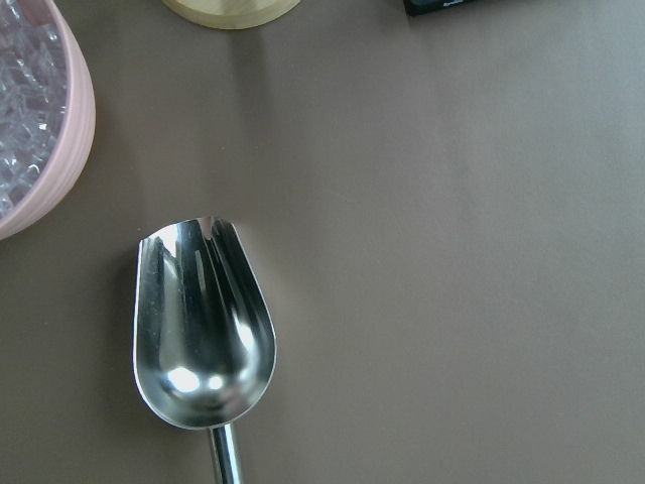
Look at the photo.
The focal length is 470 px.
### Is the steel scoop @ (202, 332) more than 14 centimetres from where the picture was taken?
Yes

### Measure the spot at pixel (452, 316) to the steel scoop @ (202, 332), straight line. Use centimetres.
About 18.6 centimetres, straight-line.

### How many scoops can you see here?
One

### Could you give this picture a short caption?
Shiny metal scoop beside a pink container of clear pieces

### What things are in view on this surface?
A shiny metal scoop, a pink container of clear chunks, part of a round pale tan object, and the edge of a black object

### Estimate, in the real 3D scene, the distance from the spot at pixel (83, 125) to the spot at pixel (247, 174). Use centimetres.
Best guess: 11.7 centimetres.

